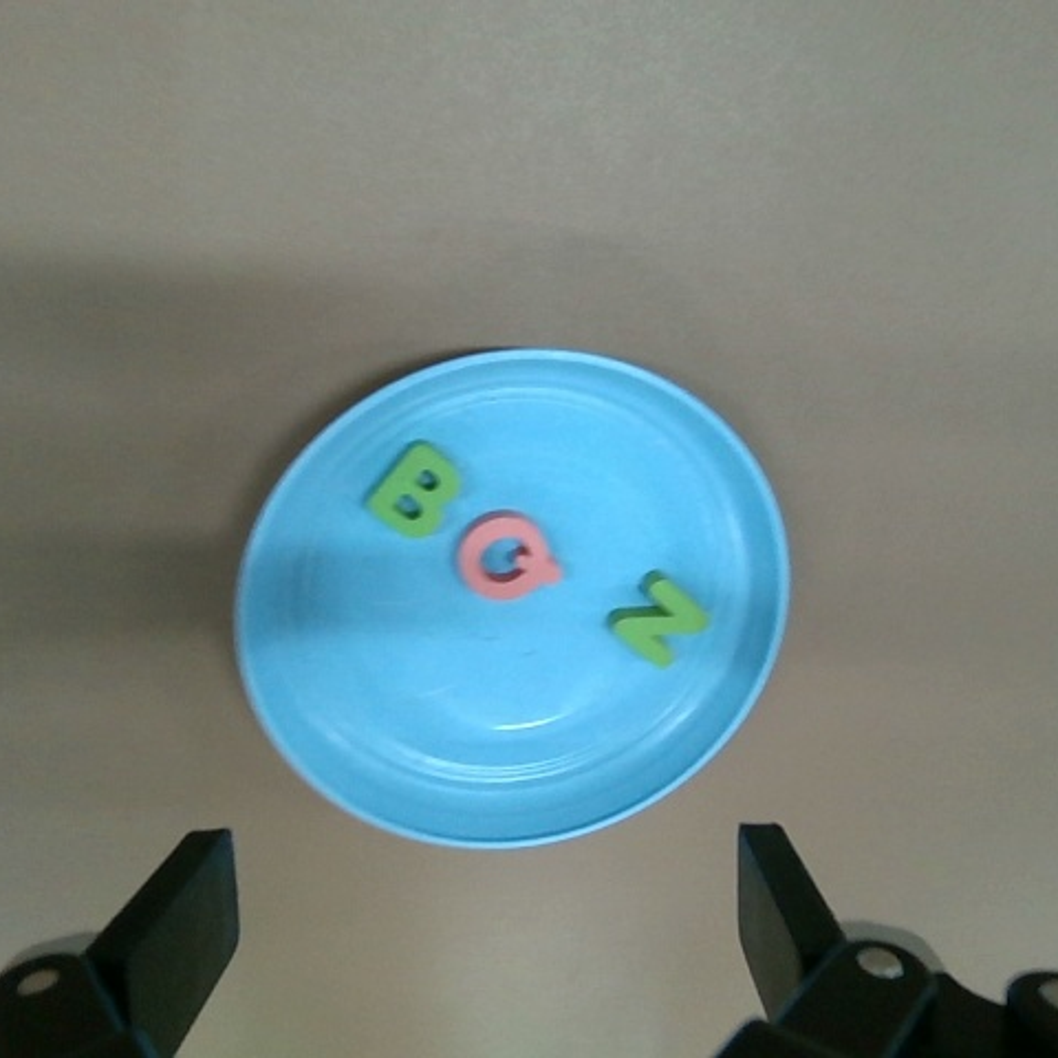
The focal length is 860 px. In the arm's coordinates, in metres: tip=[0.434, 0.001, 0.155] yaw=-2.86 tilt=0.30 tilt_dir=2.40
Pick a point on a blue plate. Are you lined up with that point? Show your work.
Blue plate: pixel (457, 715)
Spot straight below the gripper: (436, 542)
Error right in the image ≈ 0.003 m
Error up in the image ≈ -0.075 m
Image right, in the arm's axes = (cos(yaw), sin(yaw)) = (cos(-2.86), sin(-2.86)) = (-0.961, -0.278)
Image up, in the arm's axes = (-sin(yaw), cos(yaw)) = (0.278, -0.961)
Move = error right × image right + error up × image up = 0.003 × (-0.961, -0.278) + (-0.075) × (0.278, -0.961) = (-0.024, 0.071) m
Target = tip + move = (0.434, 0.001) + (-0.024, 0.071) = (0.410, 0.072) m
Distance to move = √((-0.024)² + 0.071²) = 0.075 m
Lined up (within 0.02 m)? 0.075 ≥ 0.02, so no
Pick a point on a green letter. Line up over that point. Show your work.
Green letter: pixel (417, 486)
Spot straight below the gripper: (436, 542)
Error right in the image ≈ -0.006 m
Error up in the image ≈ 0.024 m
Image right, in the arm's axes = (cos(yaw), sin(yaw)) = (cos(-2.86), sin(-2.86)) = (-0.961, -0.278)
Image up, in the arm's axes = (-sin(yaw), cos(yaw)) = (0.278, -0.961)
Move = error right × image right + error up × image up = -0.006 × (-0.961, -0.278) + 0.024 × (0.278, -0.961) = (0.012, -0.021) m
Target = tip + move = (0.434, 0.001) + (0.012, -0.021) = (0.446, -0.020) m
Distance to move = √(0.012² + (-0.021)²) = 0.024 m
Lined up before moving (within 0.02 m)? 0.024 ≥ 0.02, so no
